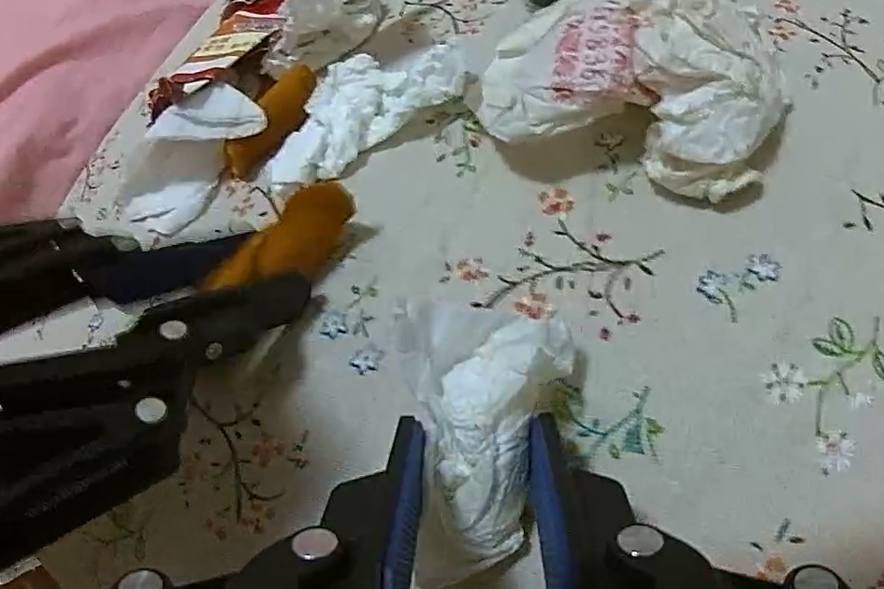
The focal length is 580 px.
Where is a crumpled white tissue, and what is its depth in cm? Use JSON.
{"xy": [482, 416], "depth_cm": 11.8}
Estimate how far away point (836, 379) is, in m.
0.116
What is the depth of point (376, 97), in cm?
20.5
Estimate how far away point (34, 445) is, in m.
0.088
